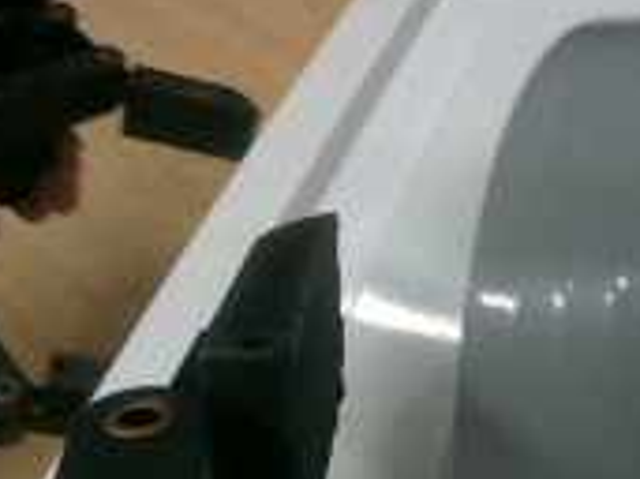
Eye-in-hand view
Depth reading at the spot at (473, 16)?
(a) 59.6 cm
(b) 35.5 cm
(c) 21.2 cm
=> c
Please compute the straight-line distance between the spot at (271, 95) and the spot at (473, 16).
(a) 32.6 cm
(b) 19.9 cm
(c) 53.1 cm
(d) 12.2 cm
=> b
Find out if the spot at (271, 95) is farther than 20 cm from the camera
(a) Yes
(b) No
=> a
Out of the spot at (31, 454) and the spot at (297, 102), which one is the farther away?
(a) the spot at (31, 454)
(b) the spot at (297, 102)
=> a
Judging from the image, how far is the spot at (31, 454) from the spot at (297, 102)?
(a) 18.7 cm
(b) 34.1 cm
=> a
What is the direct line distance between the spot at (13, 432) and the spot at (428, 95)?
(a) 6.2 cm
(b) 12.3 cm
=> b
